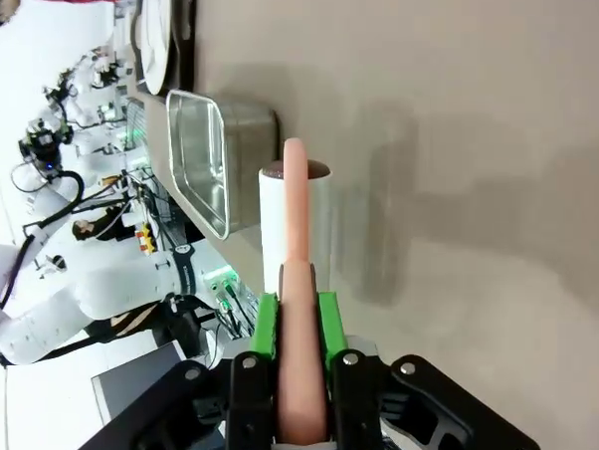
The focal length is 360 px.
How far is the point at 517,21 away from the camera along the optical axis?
12.0 cm

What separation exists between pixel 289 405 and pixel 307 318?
41mm

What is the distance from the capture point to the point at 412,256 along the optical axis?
210 mm

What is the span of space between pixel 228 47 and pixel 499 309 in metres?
0.358

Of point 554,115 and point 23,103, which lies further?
point 23,103

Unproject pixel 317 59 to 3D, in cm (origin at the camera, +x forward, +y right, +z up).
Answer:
(24.1, 1.3, 11.9)

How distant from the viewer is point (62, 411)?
2632 millimetres

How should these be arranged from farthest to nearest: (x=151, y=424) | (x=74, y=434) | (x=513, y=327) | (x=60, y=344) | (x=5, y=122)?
(x=5, y=122), (x=74, y=434), (x=60, y=344), (x=513, y=327), (x=151, y=424)

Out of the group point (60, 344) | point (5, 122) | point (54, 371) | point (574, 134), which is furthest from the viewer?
point (5, 122)

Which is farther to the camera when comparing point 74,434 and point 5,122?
point 5,122

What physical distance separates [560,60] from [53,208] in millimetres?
1055

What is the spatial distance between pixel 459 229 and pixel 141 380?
1.185 metres

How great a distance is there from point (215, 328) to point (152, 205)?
1.016m

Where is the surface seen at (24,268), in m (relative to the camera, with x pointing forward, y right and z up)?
(0.749, -0.723, -0.111)

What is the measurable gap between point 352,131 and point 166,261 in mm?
674

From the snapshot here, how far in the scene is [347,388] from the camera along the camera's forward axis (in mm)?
95

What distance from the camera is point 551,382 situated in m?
0.138

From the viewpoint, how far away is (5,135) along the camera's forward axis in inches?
129.31

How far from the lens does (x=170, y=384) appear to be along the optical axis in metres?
0.094

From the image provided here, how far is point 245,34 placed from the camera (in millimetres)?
322

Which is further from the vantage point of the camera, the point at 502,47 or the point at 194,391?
the point at 502,47

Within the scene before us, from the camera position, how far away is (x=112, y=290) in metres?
0.713

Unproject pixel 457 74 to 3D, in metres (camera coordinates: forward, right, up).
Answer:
(0.156, 0.077, 0.074)
